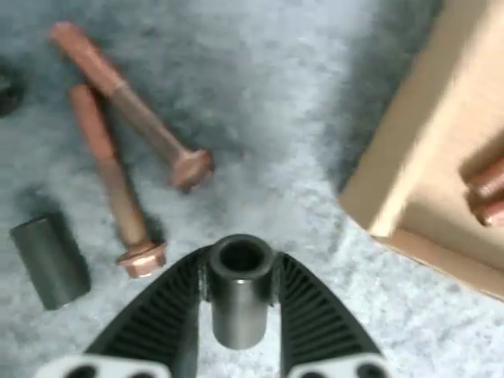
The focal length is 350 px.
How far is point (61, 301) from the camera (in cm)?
13.7
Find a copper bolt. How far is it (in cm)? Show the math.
Location: (191, 165)
Endpoints: (50, 34), (203, 179)
Size in the image = sqrt((203 - 50)^2 + (179 - 34)^2) = 211 px
Real size ≈ 7.1 cm
Depth = focal length * real size / size in the image = 350 * 7.1 / 211 = 11.8 cm
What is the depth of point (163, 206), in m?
0.142
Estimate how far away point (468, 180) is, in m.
0.141
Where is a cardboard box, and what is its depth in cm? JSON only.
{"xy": [439, 133], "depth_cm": 9.9}
